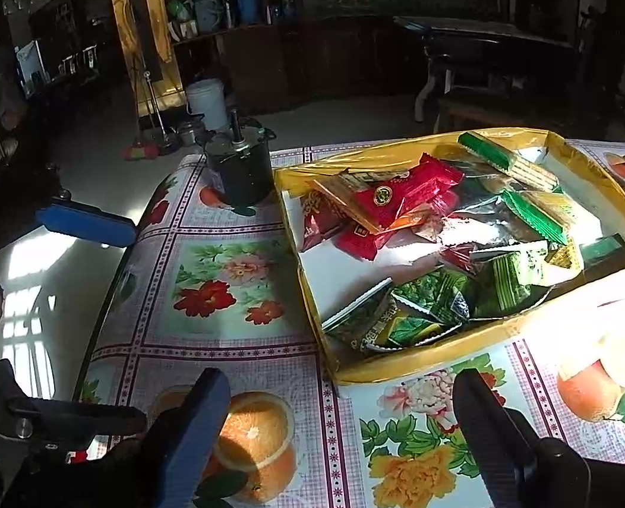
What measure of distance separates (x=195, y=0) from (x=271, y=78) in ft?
3.127

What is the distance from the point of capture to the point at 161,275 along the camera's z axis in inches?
10.46

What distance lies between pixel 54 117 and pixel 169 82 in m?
2.233

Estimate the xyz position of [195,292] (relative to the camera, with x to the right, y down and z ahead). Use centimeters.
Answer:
(-8.5, 2.7, 25.5)

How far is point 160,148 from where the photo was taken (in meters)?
2.428

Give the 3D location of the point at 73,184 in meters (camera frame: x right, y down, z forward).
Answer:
(-1.827, -0.550, 2.338)

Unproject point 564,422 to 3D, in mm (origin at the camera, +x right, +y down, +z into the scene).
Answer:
(139, 92, 152)

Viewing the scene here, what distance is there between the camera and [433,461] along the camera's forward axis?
0.503 feet

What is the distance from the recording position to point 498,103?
1411 mm

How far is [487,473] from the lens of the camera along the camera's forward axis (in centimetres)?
7.4

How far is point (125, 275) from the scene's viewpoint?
0.883 feet

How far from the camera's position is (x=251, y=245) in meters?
0.293

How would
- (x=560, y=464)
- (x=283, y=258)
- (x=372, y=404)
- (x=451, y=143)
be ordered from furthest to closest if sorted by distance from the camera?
(x=451, y=143)
(x=283, y=258)
(x=372, y=404)
(x=560, y=464)

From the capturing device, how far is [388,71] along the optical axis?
2.663 m

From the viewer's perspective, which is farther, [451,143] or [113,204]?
[113,204]

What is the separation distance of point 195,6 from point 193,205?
2.778 meters

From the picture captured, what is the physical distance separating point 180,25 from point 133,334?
286.4cm

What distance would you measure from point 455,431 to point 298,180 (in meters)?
0.223

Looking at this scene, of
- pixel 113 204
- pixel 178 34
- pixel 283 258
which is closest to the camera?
pixel 283 258

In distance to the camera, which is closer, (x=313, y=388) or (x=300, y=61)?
(x=313, y=388)

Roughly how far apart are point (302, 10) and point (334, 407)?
2.914m

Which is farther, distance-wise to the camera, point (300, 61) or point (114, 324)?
point (300, 61)

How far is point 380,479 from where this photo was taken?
0.151m
